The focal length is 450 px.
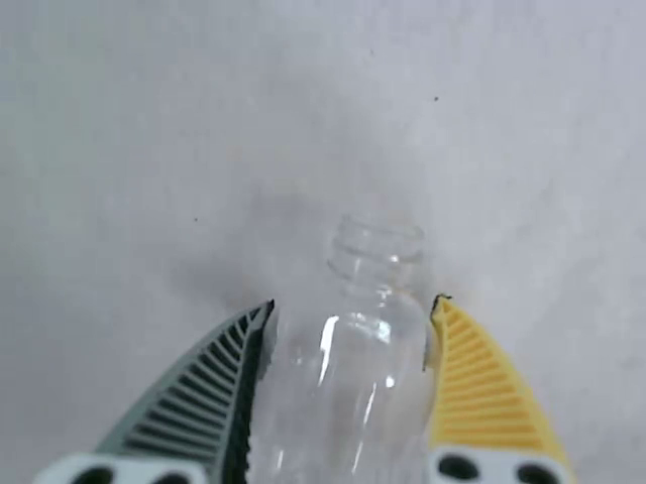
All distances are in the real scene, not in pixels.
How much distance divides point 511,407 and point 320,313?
0.06 metres

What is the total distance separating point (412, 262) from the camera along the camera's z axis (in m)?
0.14

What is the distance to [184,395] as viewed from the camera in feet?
0.30

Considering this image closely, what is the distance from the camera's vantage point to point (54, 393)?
0.501 ft

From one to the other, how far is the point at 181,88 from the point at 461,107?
0.265ft

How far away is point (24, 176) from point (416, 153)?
11.8cm

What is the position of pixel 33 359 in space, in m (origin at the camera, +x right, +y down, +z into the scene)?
(-0.096, 0.039, 0.151)

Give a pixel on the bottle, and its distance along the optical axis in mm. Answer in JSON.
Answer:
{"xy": [363, 363], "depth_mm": 124}

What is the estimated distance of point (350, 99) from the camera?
5.15 inches

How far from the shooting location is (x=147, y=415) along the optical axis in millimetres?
87

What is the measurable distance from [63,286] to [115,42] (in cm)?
7.6

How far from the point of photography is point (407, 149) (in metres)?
0.13

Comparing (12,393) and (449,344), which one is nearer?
(449,344)

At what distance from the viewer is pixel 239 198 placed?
0.452 feet

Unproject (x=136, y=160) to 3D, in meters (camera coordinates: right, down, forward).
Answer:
(-0.056, -0.024, 0.137)

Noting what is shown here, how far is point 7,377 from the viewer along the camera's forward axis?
152 mm
